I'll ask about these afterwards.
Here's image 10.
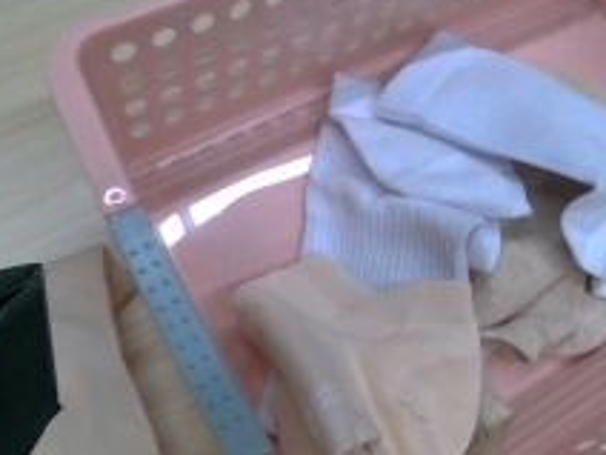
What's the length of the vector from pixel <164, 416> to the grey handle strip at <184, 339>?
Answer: About 8.5 cm
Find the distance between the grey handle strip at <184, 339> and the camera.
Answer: About 16.7 cm
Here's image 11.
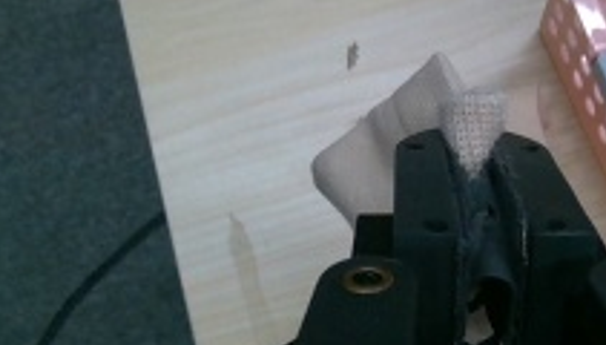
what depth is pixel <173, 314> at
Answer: About 96.3 cm
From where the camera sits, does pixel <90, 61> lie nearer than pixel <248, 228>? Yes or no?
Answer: No
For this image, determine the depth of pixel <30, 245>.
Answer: About 103.1 cm
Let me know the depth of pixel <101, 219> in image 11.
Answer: About 102.4 cm
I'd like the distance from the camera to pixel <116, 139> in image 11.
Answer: About 106.0 cm
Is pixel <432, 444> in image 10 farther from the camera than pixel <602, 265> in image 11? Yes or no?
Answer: Yes
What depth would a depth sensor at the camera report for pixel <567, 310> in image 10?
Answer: About 25.6 cm
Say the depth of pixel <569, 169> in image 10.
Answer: About 24.1 cm
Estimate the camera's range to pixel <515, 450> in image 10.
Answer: About 24.7 cm
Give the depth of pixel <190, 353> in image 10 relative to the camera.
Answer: About 16.6 cm
